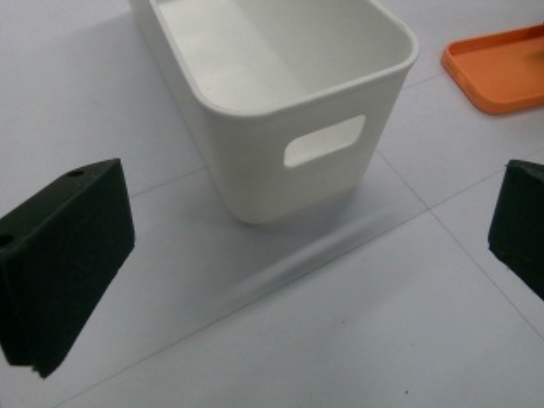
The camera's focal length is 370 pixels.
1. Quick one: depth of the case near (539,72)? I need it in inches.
About 11.1 inches from the camera.
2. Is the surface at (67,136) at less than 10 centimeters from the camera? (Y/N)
N.
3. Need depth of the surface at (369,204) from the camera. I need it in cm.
Roughly 21.9 centimeters.
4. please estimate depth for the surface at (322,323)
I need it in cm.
Somewhere near 18.2 centimeters.
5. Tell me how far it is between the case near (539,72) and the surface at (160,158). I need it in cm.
It comes to 29.7 centimeters.
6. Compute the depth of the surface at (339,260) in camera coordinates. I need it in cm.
Maybe 20.1 centimeters.
